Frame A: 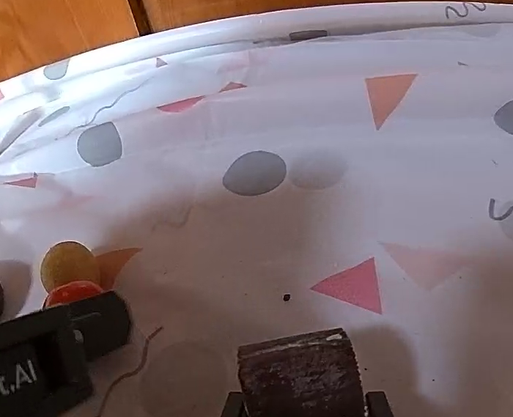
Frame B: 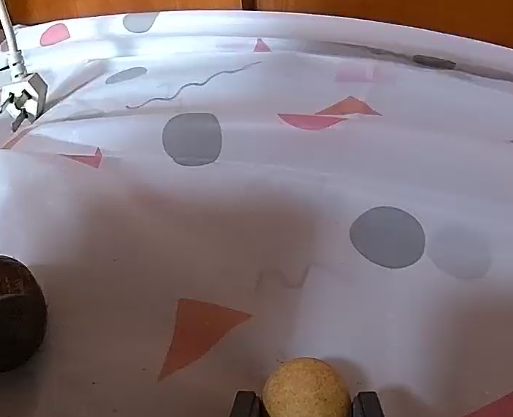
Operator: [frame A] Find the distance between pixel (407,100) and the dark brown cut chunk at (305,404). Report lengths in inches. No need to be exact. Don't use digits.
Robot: seven inches
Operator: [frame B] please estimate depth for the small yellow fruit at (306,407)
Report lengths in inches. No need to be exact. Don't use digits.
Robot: four inches
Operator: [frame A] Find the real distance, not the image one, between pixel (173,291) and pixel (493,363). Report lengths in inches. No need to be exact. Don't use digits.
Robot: five inches
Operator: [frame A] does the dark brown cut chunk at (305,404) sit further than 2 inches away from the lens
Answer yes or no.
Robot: yes
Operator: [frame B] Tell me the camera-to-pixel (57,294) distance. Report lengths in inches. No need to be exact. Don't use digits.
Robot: six inches
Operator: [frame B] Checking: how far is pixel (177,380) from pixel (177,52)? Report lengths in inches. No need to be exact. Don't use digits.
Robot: ten inches
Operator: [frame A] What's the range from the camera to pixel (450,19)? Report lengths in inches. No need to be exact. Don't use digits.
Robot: twelve inches
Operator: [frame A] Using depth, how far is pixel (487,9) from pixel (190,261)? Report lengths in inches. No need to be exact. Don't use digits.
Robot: twelve inches
